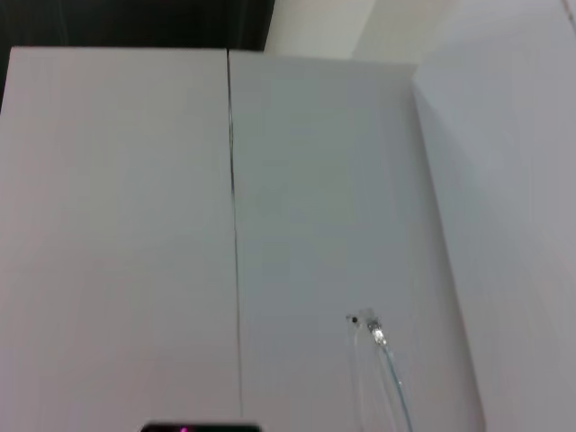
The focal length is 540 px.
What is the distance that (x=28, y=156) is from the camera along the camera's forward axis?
2.881 feet

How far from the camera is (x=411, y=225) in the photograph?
0.960m

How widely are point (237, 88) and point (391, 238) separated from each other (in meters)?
0.391

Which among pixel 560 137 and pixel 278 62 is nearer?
pixel 560 137

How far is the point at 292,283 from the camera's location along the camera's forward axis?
2.867ft

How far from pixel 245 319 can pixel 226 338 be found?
1.57 inches

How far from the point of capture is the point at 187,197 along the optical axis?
0.897 m

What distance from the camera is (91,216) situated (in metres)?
0.857

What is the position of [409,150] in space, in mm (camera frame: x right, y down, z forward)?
(217, -125, 1023)

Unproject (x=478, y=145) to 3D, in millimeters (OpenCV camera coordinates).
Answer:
(294, -115, 876)

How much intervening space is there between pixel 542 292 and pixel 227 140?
550mm

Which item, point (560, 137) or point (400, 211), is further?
point (400, 211)

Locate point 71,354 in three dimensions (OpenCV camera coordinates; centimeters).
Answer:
(-31.5, 19.4, 77.8)

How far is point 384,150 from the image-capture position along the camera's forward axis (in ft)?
3.315

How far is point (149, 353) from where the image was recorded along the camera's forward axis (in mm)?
797

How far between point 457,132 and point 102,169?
59.6 centimetres

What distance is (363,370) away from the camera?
0.846 m

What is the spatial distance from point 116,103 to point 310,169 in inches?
13.89

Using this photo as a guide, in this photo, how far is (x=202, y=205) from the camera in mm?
896

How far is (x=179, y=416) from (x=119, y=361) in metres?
0.116
